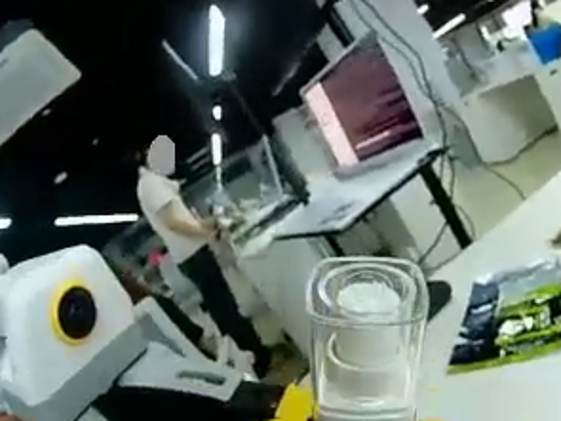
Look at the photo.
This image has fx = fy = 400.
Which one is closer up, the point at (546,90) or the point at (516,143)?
the point at (546,90)
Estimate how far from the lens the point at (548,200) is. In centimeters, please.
49 centimeters
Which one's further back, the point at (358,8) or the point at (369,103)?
the point at (358,8)
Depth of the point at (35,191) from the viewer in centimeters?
410 centimeters
